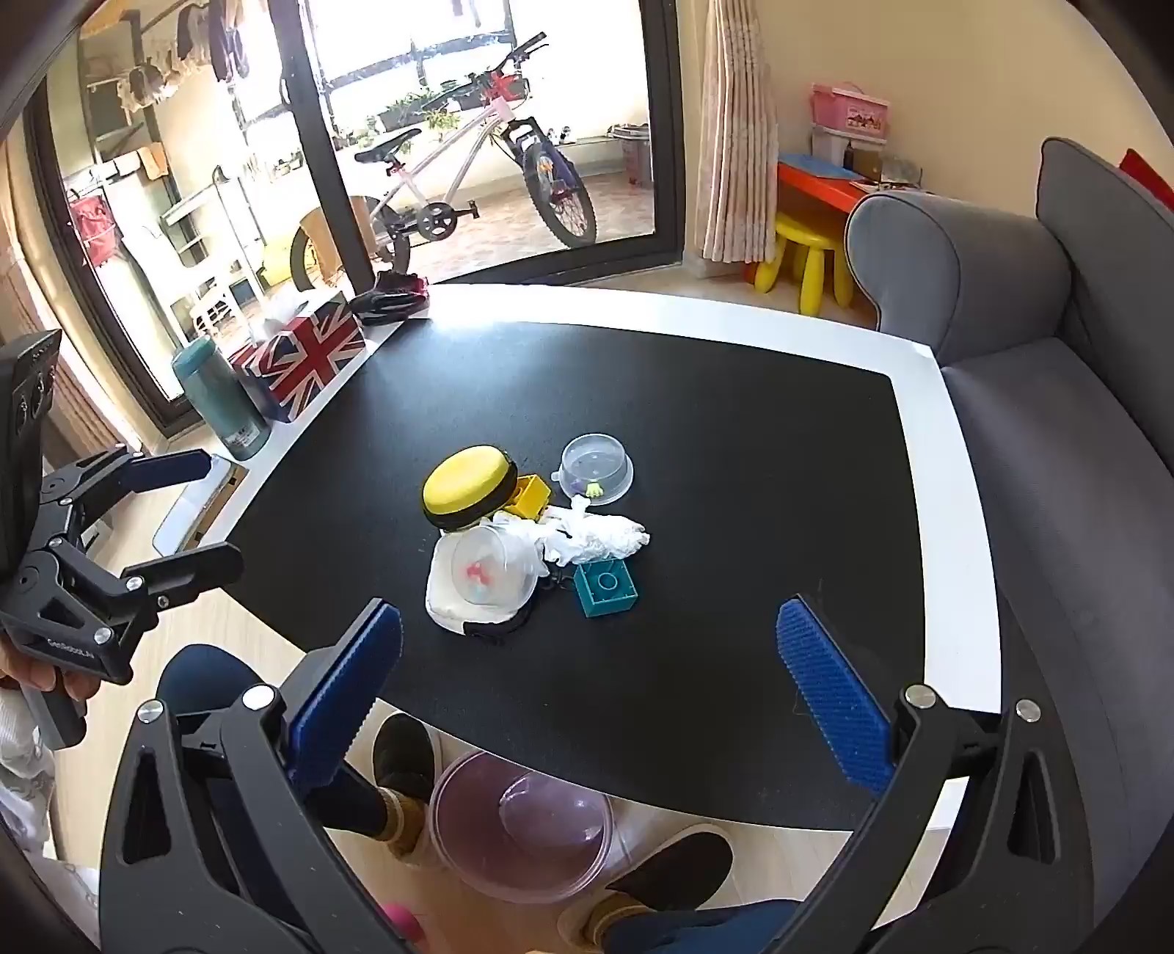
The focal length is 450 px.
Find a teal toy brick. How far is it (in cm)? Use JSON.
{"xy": [606, 588], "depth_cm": 28.0}
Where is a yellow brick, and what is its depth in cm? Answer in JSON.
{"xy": [530, 496], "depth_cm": 32.9}
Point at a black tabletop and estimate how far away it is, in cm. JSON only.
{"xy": [734, 412], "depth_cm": 40.2}
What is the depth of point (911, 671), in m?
0.230
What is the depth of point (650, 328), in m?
0.502
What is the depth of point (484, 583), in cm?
29.9
